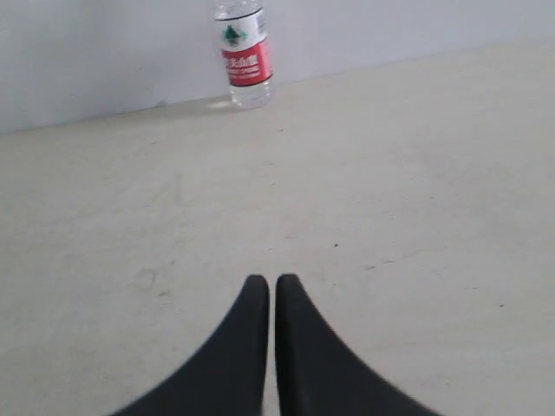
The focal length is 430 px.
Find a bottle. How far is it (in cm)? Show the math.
Pixel: (239, 17)
Edge pixels: (222, 56), (267, 49)
Size in the image = √((267 - 222)² + (56 - 49)²) = 46 px
Physical size ≈ 6.0 cm
Distance = focal length · physical size / size in the image = 430 · 6.0 / 46 = 56.1 cm
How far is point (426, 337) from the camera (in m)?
0.287
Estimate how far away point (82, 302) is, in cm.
37.9
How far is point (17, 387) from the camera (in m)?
0.323
